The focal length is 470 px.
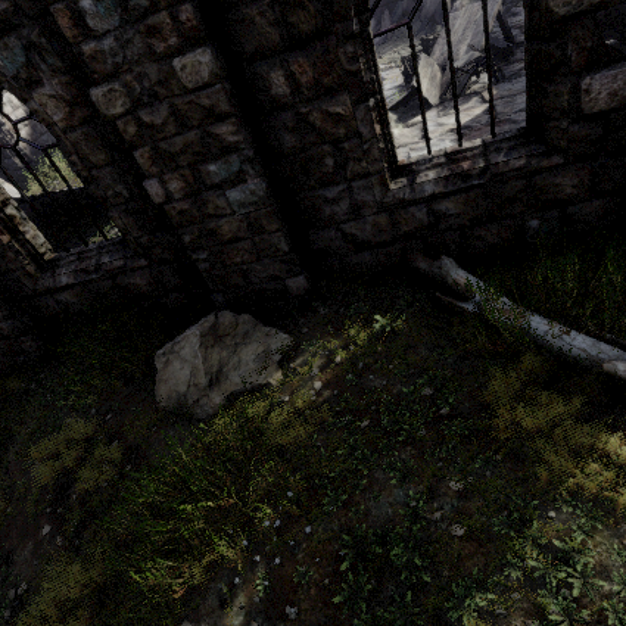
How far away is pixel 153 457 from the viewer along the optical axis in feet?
17.4

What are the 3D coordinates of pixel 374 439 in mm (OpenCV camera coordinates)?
(596, 1225, 4375)

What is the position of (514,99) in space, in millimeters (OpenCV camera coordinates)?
(3883, -4018, 9505)

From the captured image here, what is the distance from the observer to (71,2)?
4664 mm

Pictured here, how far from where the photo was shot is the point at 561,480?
351cm

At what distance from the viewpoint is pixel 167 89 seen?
5.03m

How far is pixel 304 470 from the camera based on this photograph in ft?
14.3

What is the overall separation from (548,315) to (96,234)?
31.9ft

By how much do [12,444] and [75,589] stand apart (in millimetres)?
3303

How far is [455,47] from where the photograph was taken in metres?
11.6

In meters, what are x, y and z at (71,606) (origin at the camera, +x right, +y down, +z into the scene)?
(-2.21, 2.69, 4.06)

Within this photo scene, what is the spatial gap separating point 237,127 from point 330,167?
1.13m

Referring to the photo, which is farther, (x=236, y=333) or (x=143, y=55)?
(x=236, y=333)

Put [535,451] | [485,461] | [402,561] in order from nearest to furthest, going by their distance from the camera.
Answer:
[402,561]
[535,451]
[485,461]

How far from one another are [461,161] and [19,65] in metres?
4.91

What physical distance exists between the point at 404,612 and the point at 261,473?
1.69 m

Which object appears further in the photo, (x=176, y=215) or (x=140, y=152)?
(x=176, y=215)

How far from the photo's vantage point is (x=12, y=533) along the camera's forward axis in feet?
18.3

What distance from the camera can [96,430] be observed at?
5.92 meters

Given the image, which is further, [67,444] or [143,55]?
[67,444]

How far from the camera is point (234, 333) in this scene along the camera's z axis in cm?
591

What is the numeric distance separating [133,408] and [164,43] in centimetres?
406

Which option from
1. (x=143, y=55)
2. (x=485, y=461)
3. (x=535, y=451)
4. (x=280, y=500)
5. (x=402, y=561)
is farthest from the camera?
(x=143, y=55)
